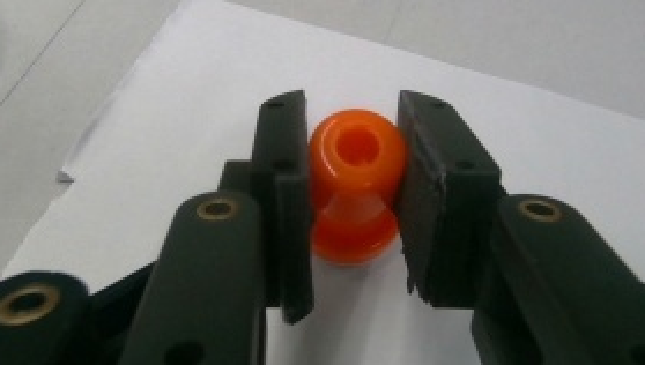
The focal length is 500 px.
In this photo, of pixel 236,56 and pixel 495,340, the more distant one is pixel 236,56.
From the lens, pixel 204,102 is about 13.4 centimeters away.
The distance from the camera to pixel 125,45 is 14.3 centimeters.
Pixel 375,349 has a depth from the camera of 10.5 centimeters.
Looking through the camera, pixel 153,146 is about 12.7 centimeters away.
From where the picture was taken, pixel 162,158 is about 12.6 centimeters away.
